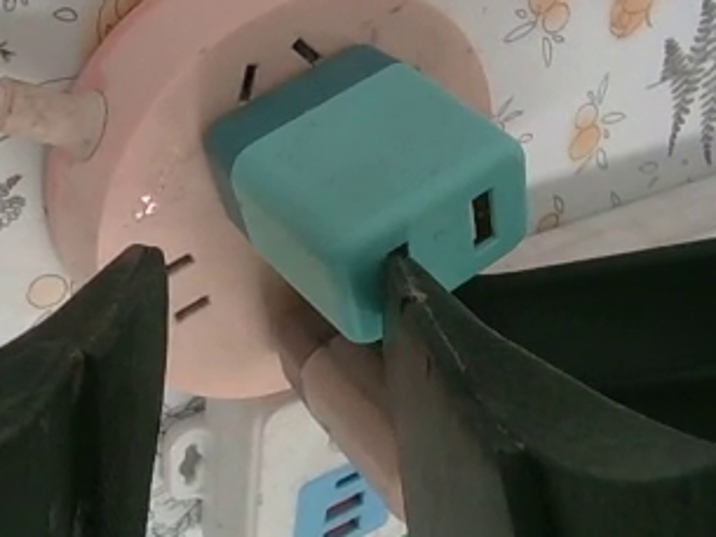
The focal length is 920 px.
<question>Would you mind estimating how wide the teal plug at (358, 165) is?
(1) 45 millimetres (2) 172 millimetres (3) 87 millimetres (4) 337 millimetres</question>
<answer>1</answer>
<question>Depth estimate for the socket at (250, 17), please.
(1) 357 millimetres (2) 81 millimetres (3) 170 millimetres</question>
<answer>3</answer>
